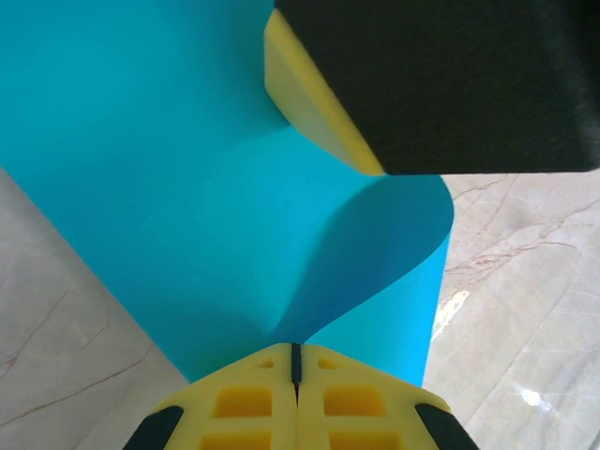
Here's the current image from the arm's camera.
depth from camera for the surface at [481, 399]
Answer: Approximately 15.2 centimetres.
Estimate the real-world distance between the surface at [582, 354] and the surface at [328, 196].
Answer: About 18.1 centimetres.
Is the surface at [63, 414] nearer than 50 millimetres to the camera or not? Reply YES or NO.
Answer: NO
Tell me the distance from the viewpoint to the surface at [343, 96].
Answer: 6.1 centimetres, roughly.
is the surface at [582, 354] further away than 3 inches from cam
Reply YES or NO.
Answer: YES
